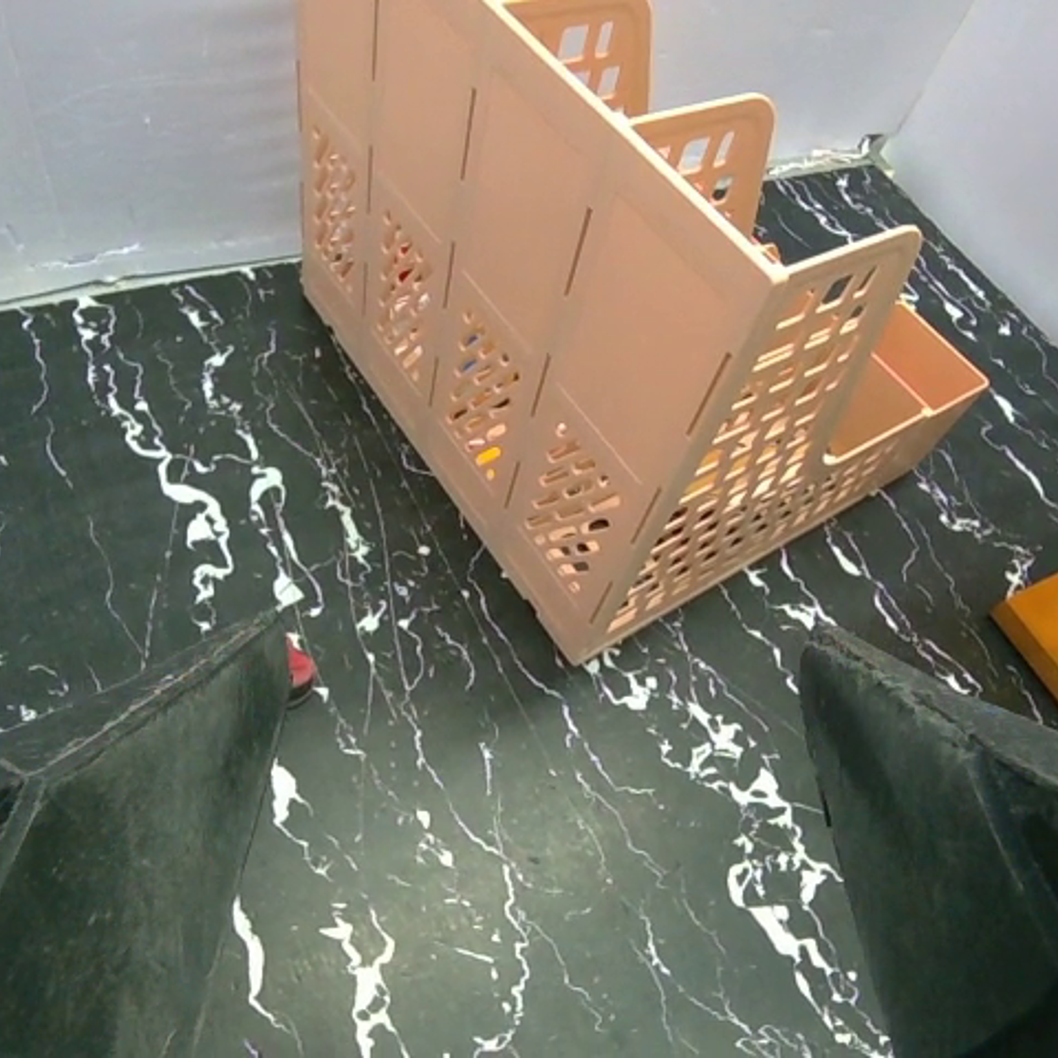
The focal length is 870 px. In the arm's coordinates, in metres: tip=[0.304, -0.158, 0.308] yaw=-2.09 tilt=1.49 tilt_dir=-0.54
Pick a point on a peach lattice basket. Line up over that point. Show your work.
Peach lattice basket: pixel (642, 402)
Going straight down, the gripper lands at: (399, 949)
Offset right in the picture ~ 0.060 m
Offset up in the picture ~ 0.162 m
Picture right, in the arm's axes = (cos(yaw), sin(yaw)) = (cos(-2.09), sin(-2.09)) = (-0.496, -0.868)
Picture up, in the arm's axes = (-sin(yaw), cos(yaw)) = (0.868, -0.496)
Move = offset right * picture right + offset up * picture up = 0.060 * (-0.496, -0.868) + 0.162 * (0.868, -0.496) = (0.111, -0.132) m
New position = tip + move = (0.304, -0.158) + (0.111, -0.132) = (0.415, -0.290) m
Length of the move = sqrt(0.111**2 + (-0.132)**2) = 0.172 m
Lined up before moving (within 0.02 m)? 0.172 >= 0.02, so no
